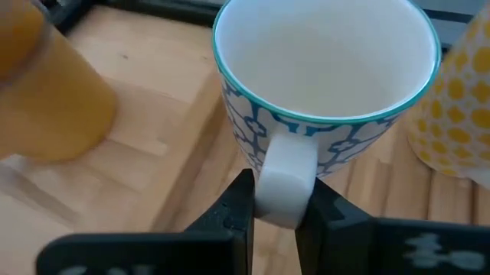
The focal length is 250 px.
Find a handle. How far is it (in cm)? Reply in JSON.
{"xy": [288, 173], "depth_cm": 7.6}
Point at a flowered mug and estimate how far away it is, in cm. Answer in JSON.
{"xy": [449, 117], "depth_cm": 14.7}
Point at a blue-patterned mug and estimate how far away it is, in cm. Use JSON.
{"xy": [327, 62], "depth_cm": 12.0}
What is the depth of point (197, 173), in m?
0.21
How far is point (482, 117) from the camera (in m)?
0.13
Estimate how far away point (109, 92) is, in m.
0.25
